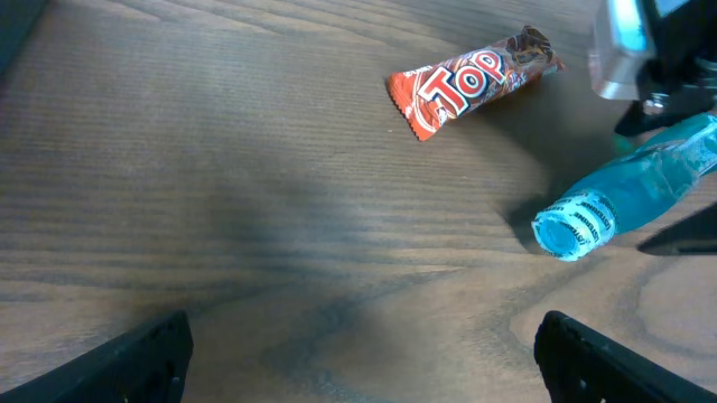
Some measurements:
Operator: Range to the bottle? Report lengths in inches.
Robot: 8.0 inches.
Operator: Would a move to the left bring the gripper in line with the bottle?
Robot: Nope.
